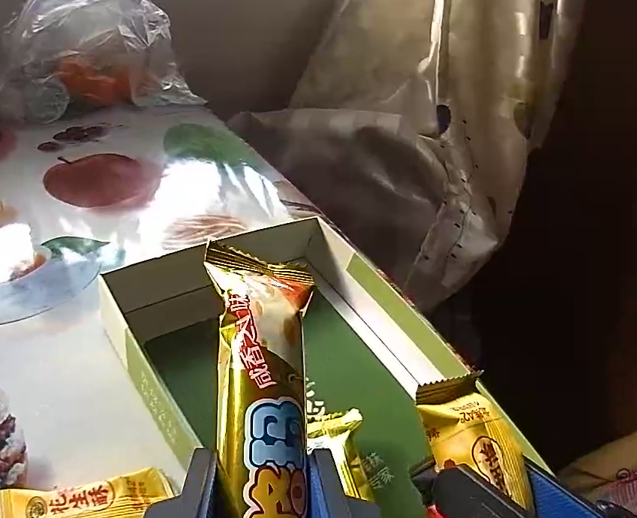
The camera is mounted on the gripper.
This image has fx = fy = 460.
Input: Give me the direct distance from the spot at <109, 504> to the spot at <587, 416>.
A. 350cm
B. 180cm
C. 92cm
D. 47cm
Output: C. 92cm
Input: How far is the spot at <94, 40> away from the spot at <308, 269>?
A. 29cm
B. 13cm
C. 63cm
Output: A. 29cm
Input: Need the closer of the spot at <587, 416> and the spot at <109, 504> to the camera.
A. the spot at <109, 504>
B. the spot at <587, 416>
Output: A. the spot at <109, 504>
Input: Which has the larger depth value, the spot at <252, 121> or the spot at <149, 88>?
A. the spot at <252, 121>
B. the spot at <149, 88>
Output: A. the spot at <252, 121>
